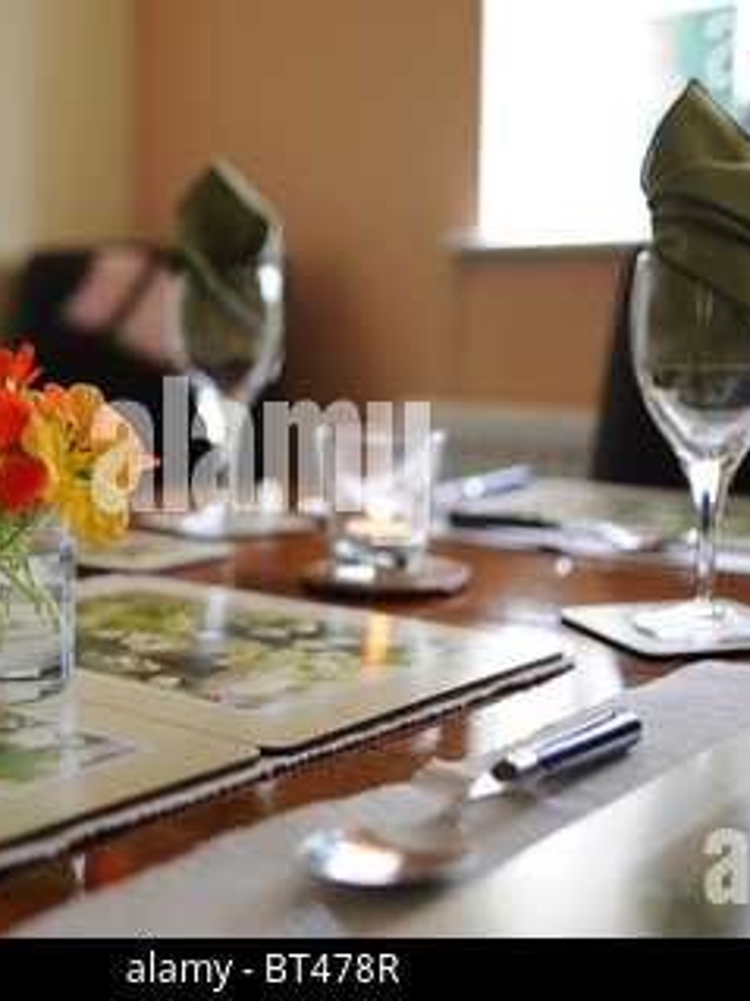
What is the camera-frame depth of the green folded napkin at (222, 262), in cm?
127.6
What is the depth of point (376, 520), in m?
0.931
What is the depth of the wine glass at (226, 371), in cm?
126.2
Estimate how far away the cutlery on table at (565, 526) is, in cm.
115.1
